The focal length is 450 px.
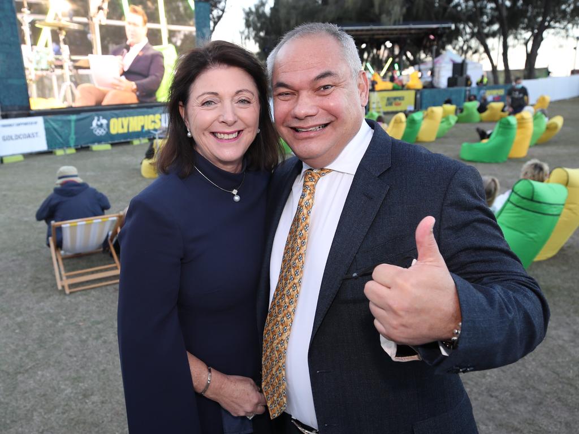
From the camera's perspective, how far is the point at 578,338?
12.9 feet

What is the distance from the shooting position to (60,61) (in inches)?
603

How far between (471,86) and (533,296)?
95.2 feet

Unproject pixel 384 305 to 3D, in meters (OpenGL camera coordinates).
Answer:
(0.23, -0.21, -1.06)

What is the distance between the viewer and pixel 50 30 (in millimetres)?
14836

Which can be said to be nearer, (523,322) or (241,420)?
(523,322)

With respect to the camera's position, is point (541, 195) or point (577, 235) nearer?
point (541, 195)

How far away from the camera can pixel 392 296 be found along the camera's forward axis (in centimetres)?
105

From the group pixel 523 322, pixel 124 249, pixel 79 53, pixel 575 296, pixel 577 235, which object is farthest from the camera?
pixel 79 53

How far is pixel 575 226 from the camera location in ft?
18.6

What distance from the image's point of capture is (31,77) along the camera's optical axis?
48.4 feet

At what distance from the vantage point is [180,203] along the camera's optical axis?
66.2 inches

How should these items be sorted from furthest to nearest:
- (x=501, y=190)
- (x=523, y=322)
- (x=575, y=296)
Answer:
1. (x=501, y=190)
2. (x=575, y=296)
3. (x=523, y=322)

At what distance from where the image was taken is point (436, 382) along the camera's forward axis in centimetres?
151

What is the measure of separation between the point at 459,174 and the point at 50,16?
55.5 feet

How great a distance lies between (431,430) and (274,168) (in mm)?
1321

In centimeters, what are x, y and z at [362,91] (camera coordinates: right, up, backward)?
(30, 52, -184)

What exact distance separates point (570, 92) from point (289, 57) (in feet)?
129

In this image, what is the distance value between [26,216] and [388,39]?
31.0 m

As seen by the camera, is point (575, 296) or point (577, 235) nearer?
point (575, 296)

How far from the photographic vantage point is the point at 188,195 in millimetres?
1721

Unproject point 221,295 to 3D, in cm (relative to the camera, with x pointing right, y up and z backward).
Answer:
(-26, -30, -174)

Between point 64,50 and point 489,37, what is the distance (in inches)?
1367
